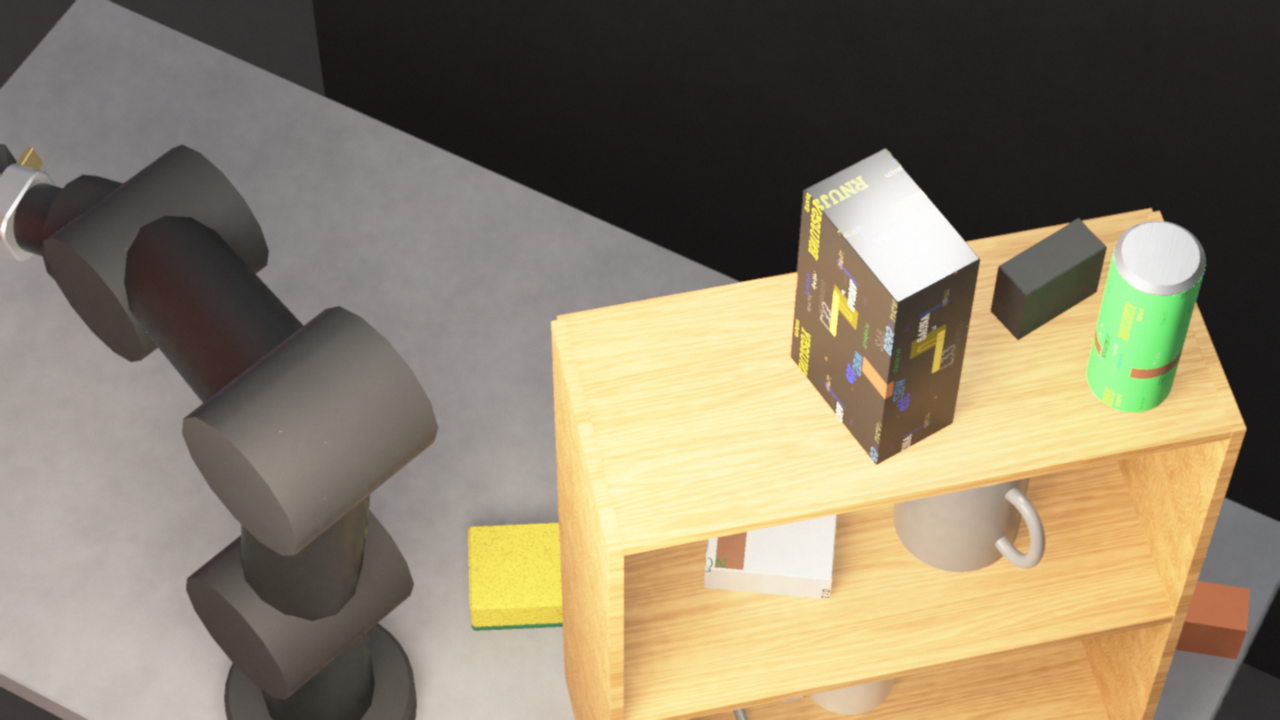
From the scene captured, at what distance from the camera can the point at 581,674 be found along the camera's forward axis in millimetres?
2110

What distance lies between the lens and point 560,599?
88.75 inches

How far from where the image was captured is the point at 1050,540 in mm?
2046

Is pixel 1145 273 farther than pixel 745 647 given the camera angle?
No

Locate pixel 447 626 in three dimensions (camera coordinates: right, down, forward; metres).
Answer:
(-0.147, 0.204, 2.282)

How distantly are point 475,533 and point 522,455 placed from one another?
10.5cm

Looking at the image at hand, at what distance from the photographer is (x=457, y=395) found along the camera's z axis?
7.872ft

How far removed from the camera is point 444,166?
2.528 meters

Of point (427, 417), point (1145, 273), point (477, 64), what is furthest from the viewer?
point (477, 64)

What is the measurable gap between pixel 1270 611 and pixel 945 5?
0.831 meters

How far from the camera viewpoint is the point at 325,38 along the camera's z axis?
314.4 centimetres

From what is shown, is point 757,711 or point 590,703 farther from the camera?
point 757,711

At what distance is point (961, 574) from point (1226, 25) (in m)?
0.643

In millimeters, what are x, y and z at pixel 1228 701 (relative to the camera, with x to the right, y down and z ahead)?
(621, 360, 3146)

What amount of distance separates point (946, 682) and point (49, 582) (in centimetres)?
69.3

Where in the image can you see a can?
[1145, 316]

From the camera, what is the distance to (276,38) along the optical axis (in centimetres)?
364.5

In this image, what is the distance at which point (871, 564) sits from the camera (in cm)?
203.5
